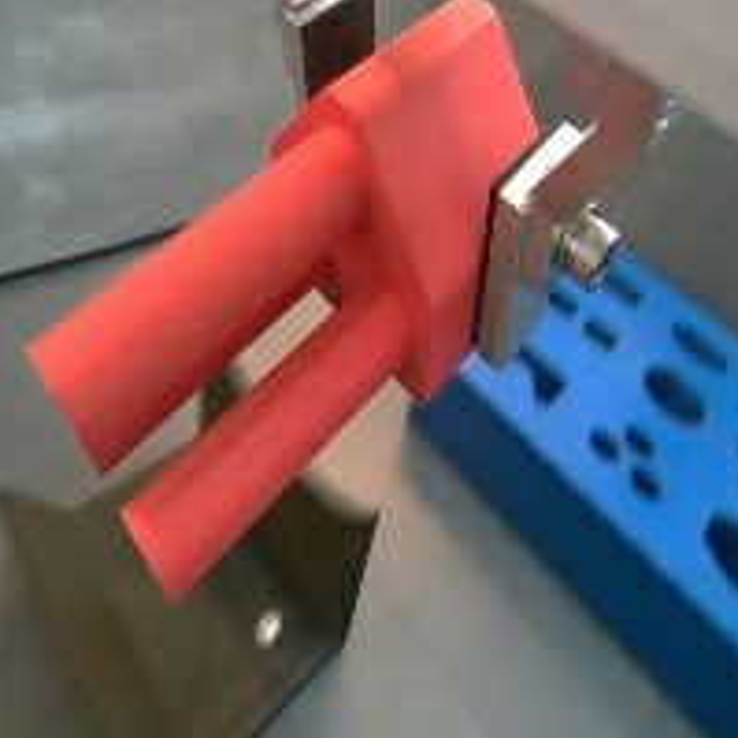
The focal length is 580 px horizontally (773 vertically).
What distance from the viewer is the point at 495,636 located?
0.984ft

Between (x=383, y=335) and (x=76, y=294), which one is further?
(x=76, y=294)

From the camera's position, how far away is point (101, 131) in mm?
412

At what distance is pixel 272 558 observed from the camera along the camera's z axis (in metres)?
0.291

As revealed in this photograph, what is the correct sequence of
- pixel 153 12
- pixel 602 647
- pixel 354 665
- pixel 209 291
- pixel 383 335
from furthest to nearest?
pixel 153 12, pixel 602 647, pixel 354 665, pixel 383 335, pixel 209 291

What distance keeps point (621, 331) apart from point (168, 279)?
37.1cm

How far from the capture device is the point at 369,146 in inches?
4.45

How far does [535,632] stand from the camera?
306mm

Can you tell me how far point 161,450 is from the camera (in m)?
0.323

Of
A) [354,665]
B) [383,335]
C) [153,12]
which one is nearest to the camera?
[383,335]

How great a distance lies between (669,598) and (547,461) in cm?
7.7

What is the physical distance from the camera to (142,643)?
0.253 m

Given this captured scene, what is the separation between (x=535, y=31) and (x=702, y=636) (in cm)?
47.1

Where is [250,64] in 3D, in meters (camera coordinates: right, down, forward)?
(-0.101, -0.195, 0.493)

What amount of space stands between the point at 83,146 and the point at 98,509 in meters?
0.214

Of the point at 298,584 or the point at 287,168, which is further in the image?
the point at 298,584

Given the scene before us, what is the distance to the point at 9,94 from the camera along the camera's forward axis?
0.379m

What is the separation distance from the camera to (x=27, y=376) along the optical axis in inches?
13.14

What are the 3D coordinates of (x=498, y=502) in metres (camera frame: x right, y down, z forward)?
(0.078, 0.060, 0.345)

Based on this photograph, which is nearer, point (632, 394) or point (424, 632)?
point (424, 632)

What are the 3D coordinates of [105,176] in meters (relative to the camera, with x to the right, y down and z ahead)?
(-0.185, -0.102, 0.410)

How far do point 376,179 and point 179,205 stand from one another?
0.364 meters

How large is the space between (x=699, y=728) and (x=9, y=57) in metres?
0.507
